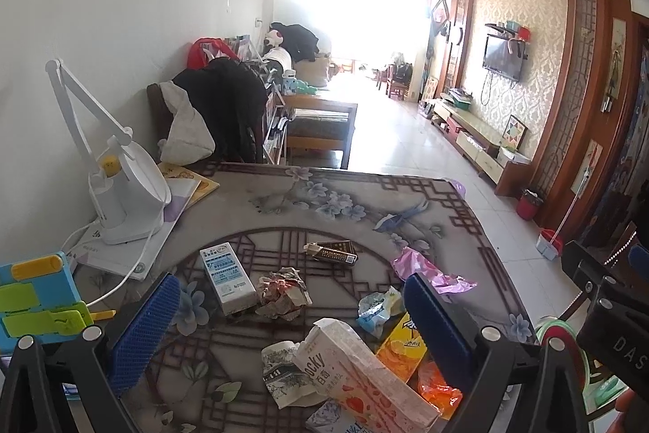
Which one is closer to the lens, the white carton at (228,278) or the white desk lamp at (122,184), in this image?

white carton

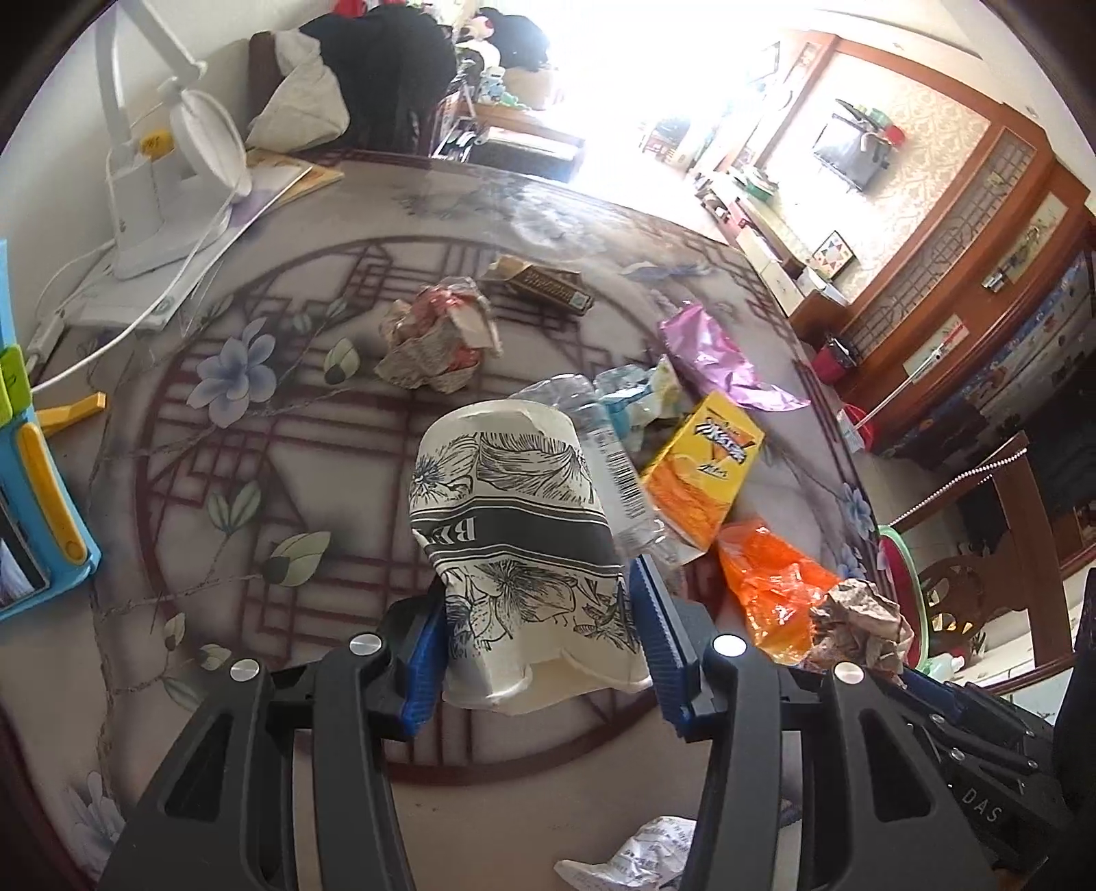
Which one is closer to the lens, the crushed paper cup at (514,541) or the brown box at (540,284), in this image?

crushed paper cup

